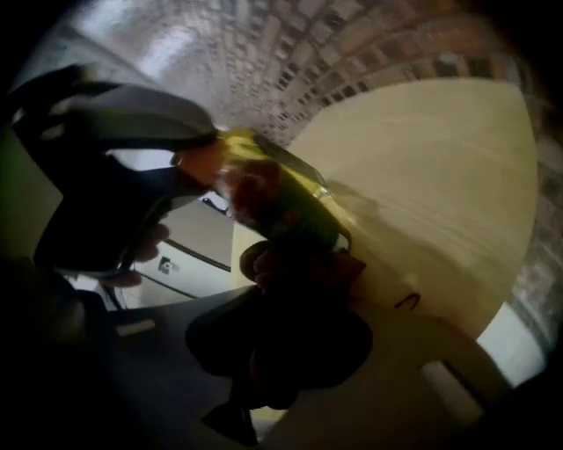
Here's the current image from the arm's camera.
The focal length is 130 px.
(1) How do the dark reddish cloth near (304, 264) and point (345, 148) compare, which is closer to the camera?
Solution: The dark reddish cloth near (304, 264) sits closer.
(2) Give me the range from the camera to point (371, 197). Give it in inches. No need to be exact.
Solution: Estimated at 5 in.
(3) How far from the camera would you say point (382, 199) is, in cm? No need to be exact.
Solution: It's 13 cm away.
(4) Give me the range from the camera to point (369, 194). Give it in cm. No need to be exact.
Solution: Somewhere near 14 cm.
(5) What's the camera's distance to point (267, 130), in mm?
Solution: Maybe 1252 mm.
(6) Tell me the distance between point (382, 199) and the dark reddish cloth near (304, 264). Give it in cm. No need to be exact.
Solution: Best guess: 11 cm.
